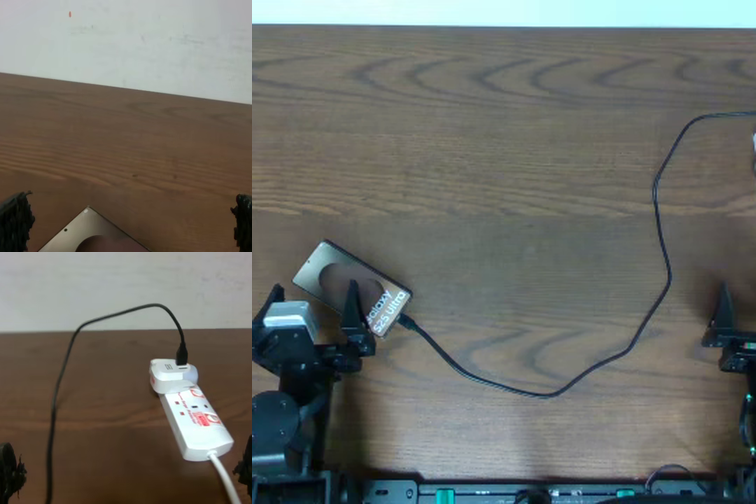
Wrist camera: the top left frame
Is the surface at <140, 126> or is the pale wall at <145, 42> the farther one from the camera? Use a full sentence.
Out of the surface at <140, 126> and the pale wall at <145, 42>, the one further from the camera is the pale wall at <145, 42>.
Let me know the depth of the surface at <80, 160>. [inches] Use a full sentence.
The camera is separated from the surface at <80, 160> by 14.2 in.
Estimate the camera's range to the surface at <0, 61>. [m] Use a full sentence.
The camera is separated from the surface at <0, 61> by 0.618 m.
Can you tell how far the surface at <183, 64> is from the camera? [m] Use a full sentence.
The surface at <183, 64> has a depth from the camera of 0.579 m.
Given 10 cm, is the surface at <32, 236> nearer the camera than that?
no
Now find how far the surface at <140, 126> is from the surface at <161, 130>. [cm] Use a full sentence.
A straight line from the surface at <161, 130> to the surface at <140, 126> would be 4.3 cm long.
